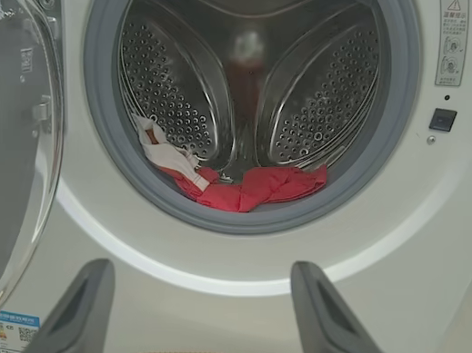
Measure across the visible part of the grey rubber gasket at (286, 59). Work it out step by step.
True size: about 30.6 cm
Edges: (83, 59), (419, 59)
Size in pixels = 419 - 83 = 336 px
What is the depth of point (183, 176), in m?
0.48
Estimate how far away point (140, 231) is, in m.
0.47
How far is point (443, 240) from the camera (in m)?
0.44
